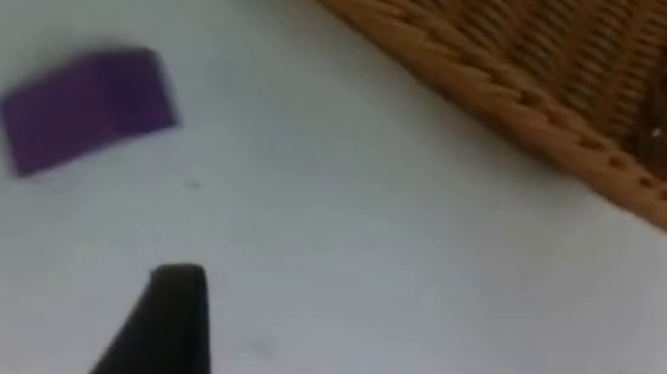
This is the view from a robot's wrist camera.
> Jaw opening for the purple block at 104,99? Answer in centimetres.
3.0
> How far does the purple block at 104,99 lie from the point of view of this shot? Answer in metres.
0.326
